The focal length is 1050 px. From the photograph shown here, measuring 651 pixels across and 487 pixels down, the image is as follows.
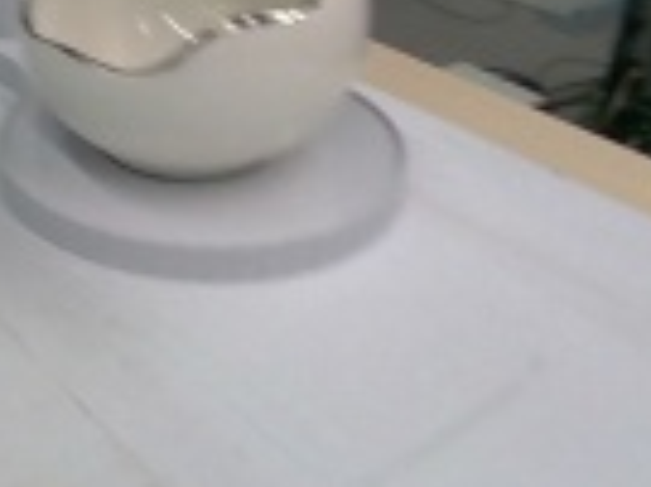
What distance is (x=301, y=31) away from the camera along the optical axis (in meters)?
0.359

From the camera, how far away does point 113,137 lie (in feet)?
1.234

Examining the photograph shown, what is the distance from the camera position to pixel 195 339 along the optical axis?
348 mm

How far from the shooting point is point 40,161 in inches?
16.04

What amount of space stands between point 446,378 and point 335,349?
3.5 centimetres

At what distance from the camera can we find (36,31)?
37.4cm

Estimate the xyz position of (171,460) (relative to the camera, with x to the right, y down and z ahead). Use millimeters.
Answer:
(-45, 62, 303)

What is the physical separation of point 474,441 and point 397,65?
310mm

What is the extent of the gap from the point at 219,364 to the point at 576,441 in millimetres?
105

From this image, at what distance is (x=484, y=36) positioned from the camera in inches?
98.29

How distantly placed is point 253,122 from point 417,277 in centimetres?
8.0

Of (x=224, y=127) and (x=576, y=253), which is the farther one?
(x=576, y=253)

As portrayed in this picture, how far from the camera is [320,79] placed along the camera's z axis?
38.1cm

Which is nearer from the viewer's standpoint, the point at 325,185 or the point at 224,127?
the point at 224,127

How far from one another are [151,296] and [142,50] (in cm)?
12.9

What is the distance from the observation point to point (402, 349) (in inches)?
14.12

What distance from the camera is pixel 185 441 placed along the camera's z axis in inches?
12.20

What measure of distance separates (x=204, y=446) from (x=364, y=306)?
0.090 m

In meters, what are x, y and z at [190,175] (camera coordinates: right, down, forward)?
(-0.052, -0.026, 0.399)

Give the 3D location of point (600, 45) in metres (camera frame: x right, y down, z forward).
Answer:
(0.593, -0.447, 2.511)
